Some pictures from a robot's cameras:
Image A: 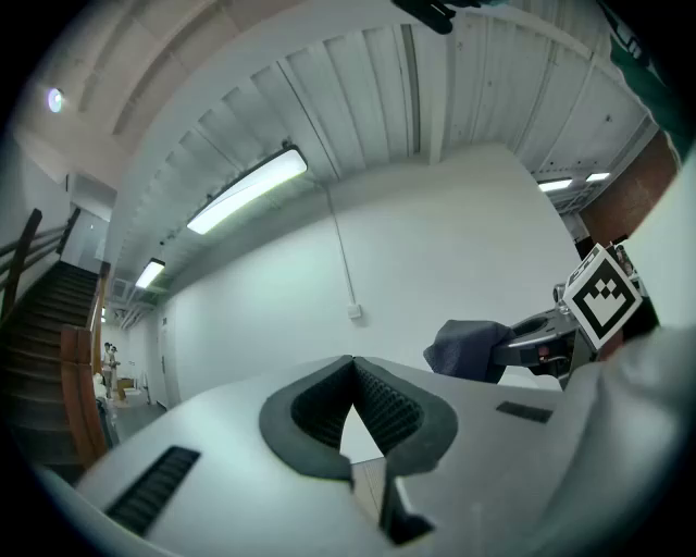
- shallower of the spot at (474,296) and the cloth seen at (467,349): the cloth seen at (467,349)
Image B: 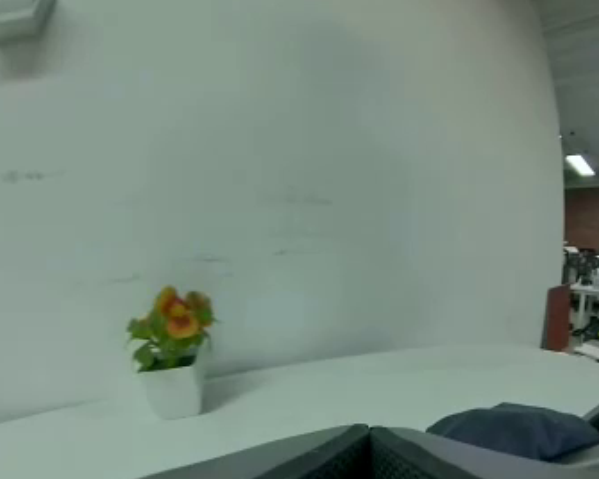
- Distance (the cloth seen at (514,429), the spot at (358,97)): 57.8 centimeters
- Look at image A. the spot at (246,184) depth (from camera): 89.4 centimeters
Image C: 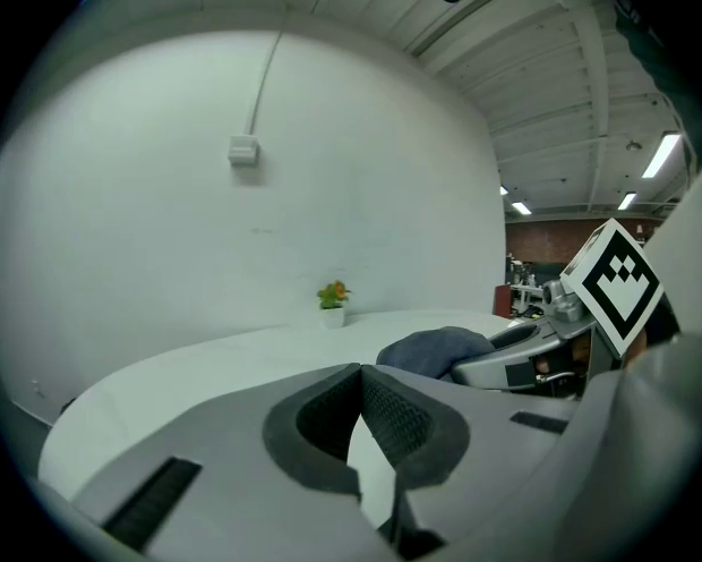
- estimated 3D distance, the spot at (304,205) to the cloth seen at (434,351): 57.1 centimeters
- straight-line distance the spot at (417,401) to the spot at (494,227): 164.8 centimeters
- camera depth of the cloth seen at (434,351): 14.2 centimeters
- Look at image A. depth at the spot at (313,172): 133.5 centimeters
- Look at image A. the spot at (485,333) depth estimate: 16.3 centimeters
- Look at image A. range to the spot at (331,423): 7.7 centimeters
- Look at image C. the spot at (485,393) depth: 5.9 centimeters
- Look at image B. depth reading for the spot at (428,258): 57.0 centimeters
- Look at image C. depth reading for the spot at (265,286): 52.7 centimeters
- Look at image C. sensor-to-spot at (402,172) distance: 69.5 centimeters
